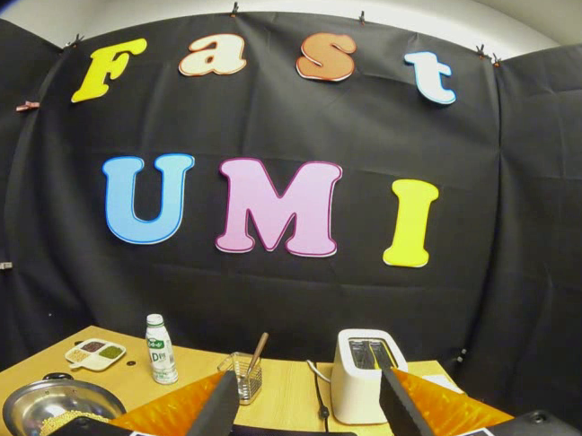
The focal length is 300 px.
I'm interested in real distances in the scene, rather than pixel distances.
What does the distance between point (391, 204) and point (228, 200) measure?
50.6 centimetres

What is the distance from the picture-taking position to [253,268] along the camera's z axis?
86.3 cm

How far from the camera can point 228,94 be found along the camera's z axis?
89.5cm

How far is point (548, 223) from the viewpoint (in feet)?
2.14

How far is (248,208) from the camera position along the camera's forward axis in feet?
2.84

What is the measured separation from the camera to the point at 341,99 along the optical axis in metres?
0.90

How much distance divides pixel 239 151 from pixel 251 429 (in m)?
0.84

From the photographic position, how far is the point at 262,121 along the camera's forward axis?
88.3 cm

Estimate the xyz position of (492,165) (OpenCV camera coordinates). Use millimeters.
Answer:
(756, -251, 885)

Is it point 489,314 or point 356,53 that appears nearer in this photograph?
point 489,314

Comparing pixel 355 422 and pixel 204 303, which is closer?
pixel 355 422

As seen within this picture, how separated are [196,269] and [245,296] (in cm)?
18.5

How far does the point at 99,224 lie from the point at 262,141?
64.7 centimetres

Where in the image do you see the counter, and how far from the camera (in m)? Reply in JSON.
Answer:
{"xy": [289, 401], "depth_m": 0.517}

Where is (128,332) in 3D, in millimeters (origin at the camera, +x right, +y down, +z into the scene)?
(-598, 448, 845)

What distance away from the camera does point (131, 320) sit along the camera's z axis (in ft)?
2.80

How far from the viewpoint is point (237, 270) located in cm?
86.3
